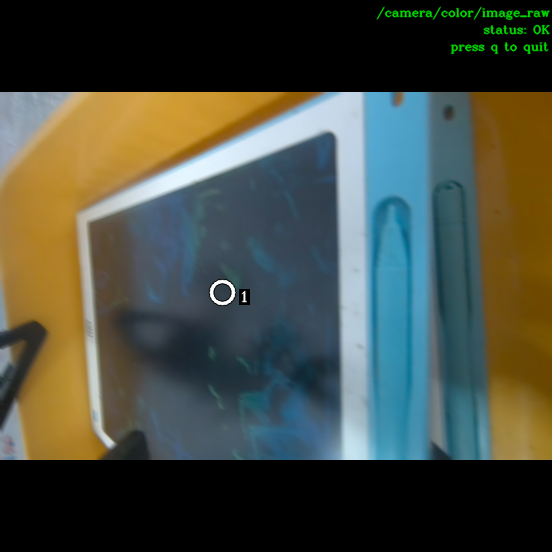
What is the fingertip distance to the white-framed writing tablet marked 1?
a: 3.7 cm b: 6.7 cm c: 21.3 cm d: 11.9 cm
b
